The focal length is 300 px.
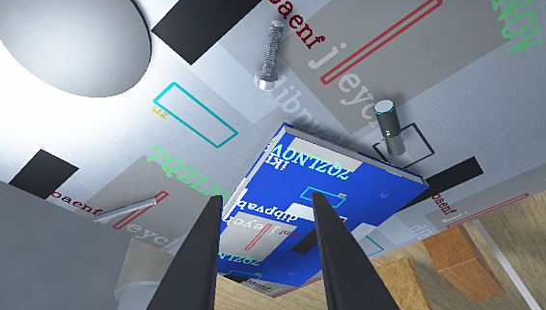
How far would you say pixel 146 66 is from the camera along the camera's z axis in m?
0.183

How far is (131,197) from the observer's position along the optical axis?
10.98 inches

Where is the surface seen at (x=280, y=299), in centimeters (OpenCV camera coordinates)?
(5.1, 118.2, 259.9)

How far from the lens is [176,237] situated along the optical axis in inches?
13.03

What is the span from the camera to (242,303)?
2.603 m

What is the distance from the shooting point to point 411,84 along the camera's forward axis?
214mm

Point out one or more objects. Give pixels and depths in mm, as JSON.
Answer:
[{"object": "coaster", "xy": [69, 24], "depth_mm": 161}, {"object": "bolt", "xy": [267, 73], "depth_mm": 187}, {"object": "battery", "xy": [390, 126], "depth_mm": 223}, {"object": "book", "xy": [283, 206], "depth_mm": 283}]

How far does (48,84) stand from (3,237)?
40.4 centimetres

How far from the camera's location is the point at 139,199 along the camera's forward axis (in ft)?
0.924

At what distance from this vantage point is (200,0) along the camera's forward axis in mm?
162

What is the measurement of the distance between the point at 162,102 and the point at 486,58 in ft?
0.744

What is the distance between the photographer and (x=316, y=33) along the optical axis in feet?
0.595

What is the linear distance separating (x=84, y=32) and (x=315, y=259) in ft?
1.037

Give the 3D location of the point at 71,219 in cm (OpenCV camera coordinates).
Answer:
(-36.4, 11.4, 53.7)
